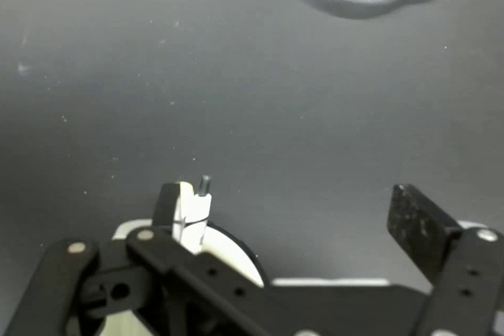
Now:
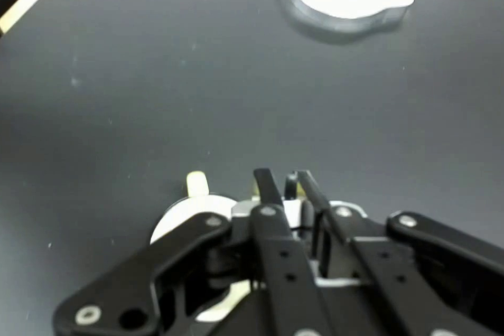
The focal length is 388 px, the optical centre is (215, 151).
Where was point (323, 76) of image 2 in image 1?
[343, 57]
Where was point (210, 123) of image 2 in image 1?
[197, 119]
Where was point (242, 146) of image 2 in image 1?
[239, 148]
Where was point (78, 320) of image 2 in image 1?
on the gripper
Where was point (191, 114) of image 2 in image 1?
[172, 107]
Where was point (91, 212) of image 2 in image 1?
[31, 242]
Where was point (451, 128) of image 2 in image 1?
out of view
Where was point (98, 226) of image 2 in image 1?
[40, 261]
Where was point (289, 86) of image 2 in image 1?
[299, 70]
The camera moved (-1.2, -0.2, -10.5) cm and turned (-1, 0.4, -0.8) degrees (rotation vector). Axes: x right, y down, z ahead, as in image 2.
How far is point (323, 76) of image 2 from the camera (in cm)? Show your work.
In image 1: (343, 57)
Lens distortion: small
With the camera's turn undone = (343, 57) rotated by (1, -0.4, 0.8) degrees = (342, 52)
Shift in y = 52 − 76 = -24 px
Pixels from centre = 52 − 151 = -99 px
Depth = (focal length × move down − pixels from centre × move ahead) / shift = (388 × (-0.2) − (-99) × (-10.5)) / (-24) = (-77.6 − 1039.5) / (-24) = -1117.1 / (-24) = 46.5 cm
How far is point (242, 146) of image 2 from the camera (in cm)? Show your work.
In image 1: (239, 148)
Lens distortion: small
With the camera's turn undone = (239, 148) rotated by (1, -0.4, 0.8) degrees = (236, 142)
Shift in x = 236 − 242 = -6 px, too small to triangulate
Depth by eye ≈ 42.0 cm
